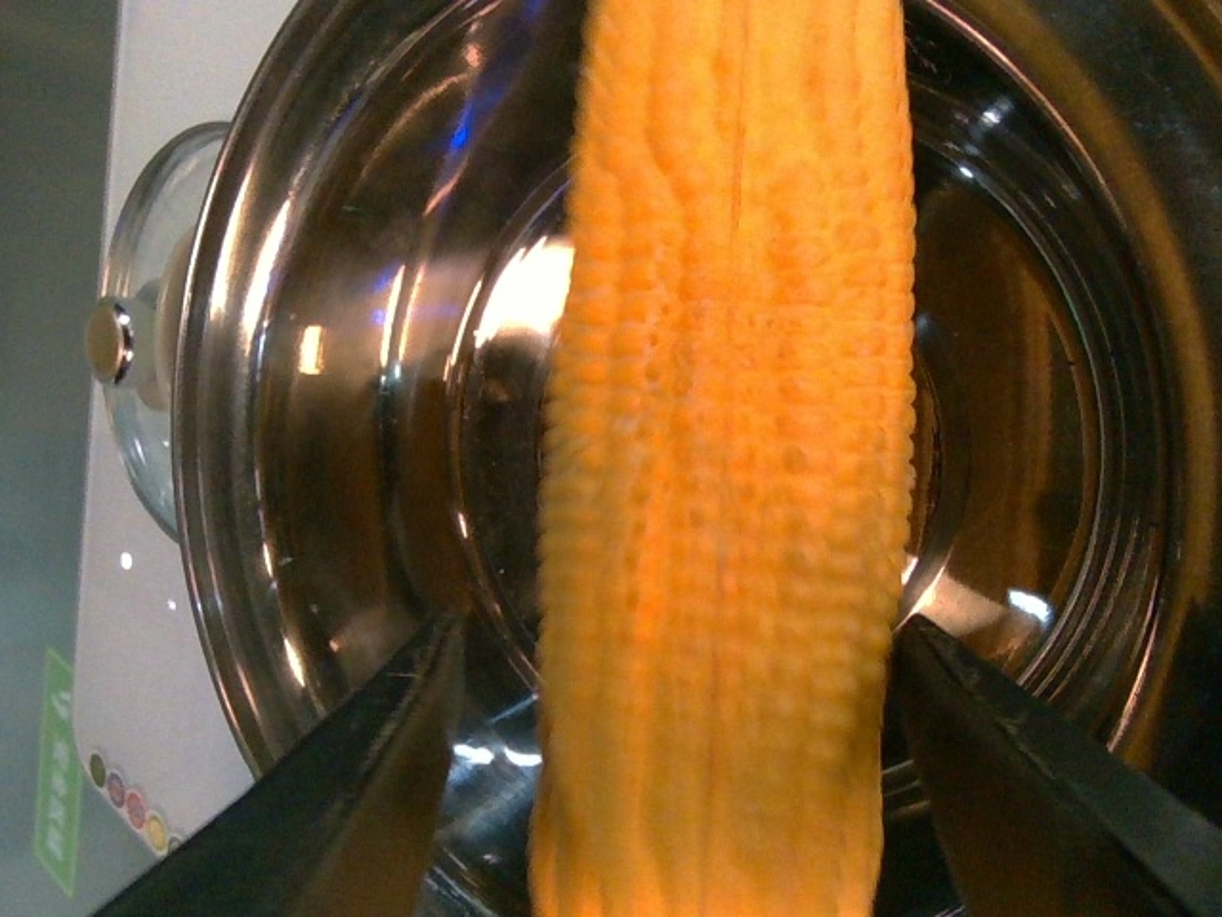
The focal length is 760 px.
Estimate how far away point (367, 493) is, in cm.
23.7
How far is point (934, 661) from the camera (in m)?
0.083
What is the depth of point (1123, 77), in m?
0.088
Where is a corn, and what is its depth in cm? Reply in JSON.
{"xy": [726, 480], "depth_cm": 8.3}
